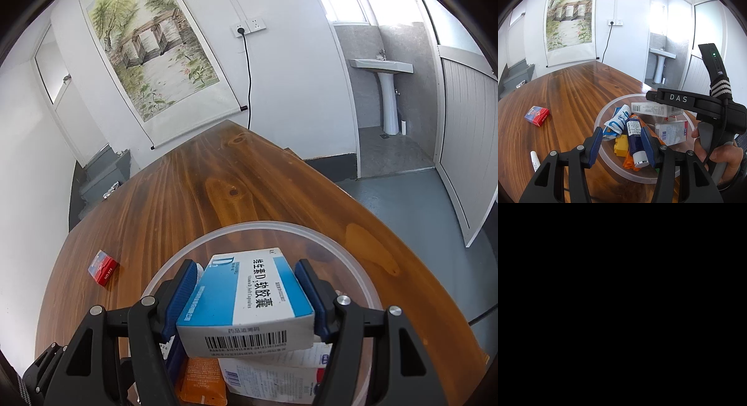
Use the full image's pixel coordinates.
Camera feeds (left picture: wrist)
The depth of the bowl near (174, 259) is 7.7 in.
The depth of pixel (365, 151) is 54.2 in.
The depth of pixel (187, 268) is 4.0 in.
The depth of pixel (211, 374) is 3.8 in.
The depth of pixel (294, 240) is 6.7 in.
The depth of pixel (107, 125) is 45.8 in.
